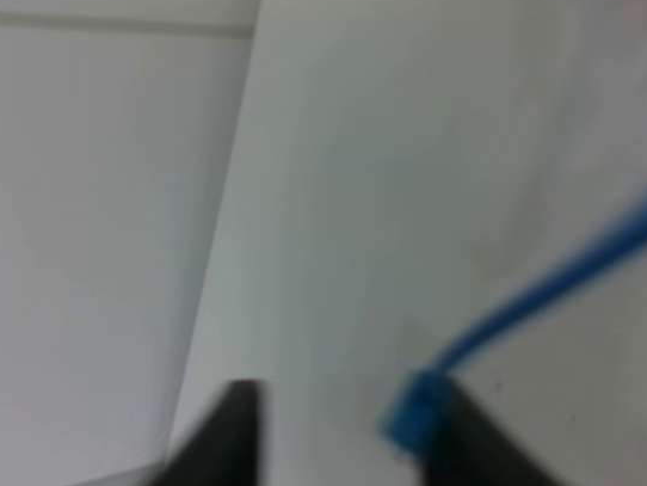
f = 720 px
Query: Taking depth into account, what's the distance between point [54, 379] and point [270, 272]?
Result: about 19.6 centimeters
Query: Could you check which is nearer to the camera, point [146, 219] or point [384, 358]?
Result: point [384, 358]
Query: Next, the distance between point [499, 395] and point [384, 358].
Result: about 8.4 centimeters
Query: Next: point [301, 124] or point [499, 395], which is closer to the camera?
Result: point [499, 395]
Query: Estimate the real-world distance between point [146, 219] and point [301, 124].
Result: about 13.4 centimeters
Query: Relative to the camera, is point [321, 385] nearer than point [54, 379]? Answer yes or no.
Result: yes
Query: Estimate how far from the lens point [270, 272] is.
Result: about 48.3 centimeters
